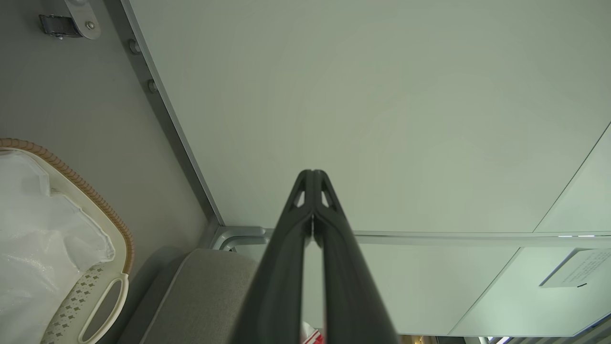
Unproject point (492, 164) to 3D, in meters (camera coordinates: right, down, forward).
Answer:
(0.489, -0.001, 0.601)

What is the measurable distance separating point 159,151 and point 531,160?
1.01 m

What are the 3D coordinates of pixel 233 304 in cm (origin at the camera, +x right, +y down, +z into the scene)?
(-16.6, 32.0, 52.7)

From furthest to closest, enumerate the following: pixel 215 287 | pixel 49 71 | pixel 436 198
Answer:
pixel 436 198
pixel 215 287
pixel 49 71

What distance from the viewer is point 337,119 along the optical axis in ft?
1.93

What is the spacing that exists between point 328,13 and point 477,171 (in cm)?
55.0

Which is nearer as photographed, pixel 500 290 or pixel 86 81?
pixel 86 81

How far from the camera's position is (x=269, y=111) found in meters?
0.59

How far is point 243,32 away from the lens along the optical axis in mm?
488

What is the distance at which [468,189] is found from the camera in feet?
2.18

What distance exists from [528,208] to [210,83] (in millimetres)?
973

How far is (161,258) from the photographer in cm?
66.8

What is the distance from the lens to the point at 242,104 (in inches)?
23.19

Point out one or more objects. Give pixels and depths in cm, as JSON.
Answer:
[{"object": "basket", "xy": [102, 219], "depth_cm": 36.8}]

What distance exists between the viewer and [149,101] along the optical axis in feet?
2.08

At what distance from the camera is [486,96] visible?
50.2 cm

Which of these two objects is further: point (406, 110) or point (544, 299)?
point (544, 299)

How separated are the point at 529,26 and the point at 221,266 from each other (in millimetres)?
851
